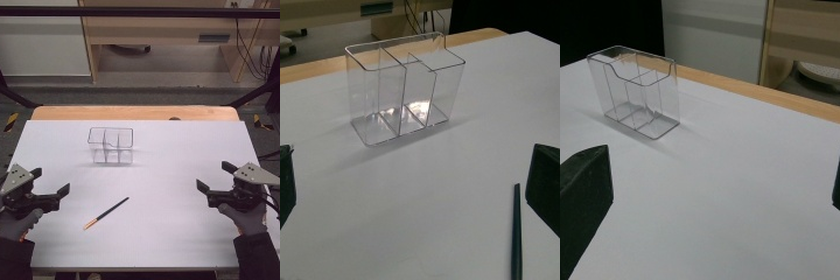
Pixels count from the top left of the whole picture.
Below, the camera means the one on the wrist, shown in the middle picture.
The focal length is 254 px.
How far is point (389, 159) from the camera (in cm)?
29.3
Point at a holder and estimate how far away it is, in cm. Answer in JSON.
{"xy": [405, 88], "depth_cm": 26.5}
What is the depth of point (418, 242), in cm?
22.1
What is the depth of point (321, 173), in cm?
27.4
